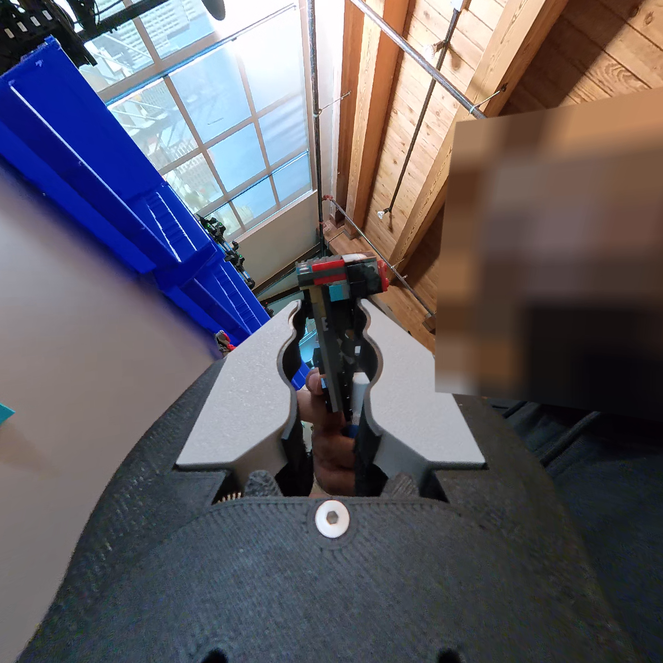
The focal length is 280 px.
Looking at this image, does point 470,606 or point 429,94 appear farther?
point 429,94

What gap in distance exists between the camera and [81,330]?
187 mm

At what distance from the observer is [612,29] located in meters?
1.59

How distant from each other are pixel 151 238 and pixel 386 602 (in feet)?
1.33

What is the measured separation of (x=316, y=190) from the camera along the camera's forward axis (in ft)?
15.43

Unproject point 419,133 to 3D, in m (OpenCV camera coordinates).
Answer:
(0.959, -2.174, 3.048)

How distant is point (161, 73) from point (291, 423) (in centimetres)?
334.8

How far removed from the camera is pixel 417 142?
320.7 cm

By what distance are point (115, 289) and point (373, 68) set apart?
139.55 inches

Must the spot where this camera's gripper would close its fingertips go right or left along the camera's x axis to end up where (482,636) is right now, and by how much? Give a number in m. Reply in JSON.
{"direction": "right", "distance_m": 0.021}

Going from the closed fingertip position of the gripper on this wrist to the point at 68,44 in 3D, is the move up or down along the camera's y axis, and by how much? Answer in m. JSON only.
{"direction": "up", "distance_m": 0.938}

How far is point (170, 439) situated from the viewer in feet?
0.22

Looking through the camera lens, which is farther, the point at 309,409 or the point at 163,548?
the point at 309,409

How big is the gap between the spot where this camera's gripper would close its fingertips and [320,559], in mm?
120

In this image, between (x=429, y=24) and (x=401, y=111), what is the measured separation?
0.78 m

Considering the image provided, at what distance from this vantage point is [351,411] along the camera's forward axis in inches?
7.24

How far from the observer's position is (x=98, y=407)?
155 millimetres

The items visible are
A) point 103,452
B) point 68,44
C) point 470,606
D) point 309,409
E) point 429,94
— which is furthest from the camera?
point 429,94

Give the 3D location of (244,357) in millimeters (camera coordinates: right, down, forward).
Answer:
(-30, 9, 94)

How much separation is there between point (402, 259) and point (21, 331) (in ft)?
15.22

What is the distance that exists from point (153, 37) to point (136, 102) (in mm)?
480

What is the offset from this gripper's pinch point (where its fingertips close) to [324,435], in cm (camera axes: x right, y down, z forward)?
(-0.6, 9.6, 6.1)

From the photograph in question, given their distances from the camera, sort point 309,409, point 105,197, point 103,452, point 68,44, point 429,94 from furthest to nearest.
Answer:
point 429,94
point 68,44
point 105,197
point 309,409
point 103,452

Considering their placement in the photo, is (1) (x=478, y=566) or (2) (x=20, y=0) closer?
(1) (x=478, y=566)

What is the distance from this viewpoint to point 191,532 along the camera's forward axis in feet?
0.16

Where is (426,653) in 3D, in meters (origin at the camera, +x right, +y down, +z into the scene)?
(0.013, 0.043, 0.037)

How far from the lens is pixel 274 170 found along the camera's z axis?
386.0cm
